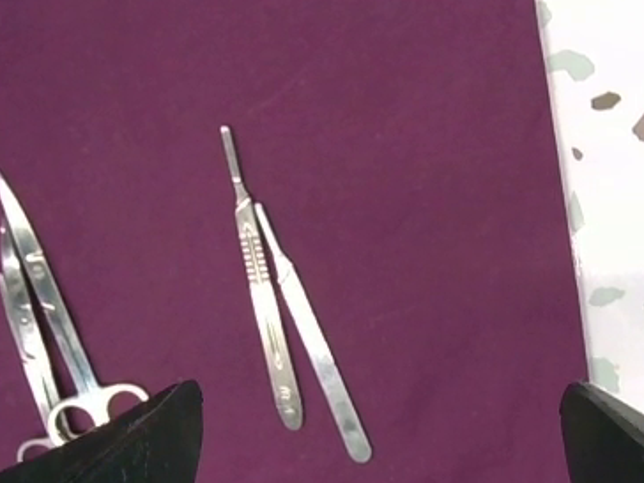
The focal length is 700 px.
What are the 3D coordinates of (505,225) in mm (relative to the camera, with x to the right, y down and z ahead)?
(73, -6, 273)

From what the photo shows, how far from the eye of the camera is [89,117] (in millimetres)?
308

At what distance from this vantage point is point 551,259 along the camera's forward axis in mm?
271

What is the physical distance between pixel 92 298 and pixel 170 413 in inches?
8.45

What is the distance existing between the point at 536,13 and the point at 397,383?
6.20 inches

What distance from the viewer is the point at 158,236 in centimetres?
31.2

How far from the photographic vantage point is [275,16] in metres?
0.280

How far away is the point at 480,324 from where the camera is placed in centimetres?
28.4

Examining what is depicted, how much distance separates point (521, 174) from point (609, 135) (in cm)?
3.6

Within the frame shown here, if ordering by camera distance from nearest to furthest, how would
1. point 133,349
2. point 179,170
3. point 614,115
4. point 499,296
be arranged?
point 614,115 → point 499,296 → point 179,170 → point 133,349

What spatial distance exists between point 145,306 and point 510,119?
0.178 m

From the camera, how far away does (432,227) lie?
0.922 ft

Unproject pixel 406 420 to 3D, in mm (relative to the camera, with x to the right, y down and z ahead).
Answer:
(37, 79, 301)

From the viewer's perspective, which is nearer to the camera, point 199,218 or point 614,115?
point 614,115

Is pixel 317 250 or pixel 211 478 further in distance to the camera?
pixel 211 478

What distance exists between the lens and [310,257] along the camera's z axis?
0.973 ft

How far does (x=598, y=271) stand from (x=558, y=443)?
0.254ft

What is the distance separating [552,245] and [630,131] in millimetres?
51

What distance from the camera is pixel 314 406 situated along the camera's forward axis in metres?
0.311

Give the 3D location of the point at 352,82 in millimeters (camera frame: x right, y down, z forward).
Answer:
(13, -61, 277)

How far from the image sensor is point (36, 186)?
1.055 ft

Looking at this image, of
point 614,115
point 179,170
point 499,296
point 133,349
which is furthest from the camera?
point 133,349
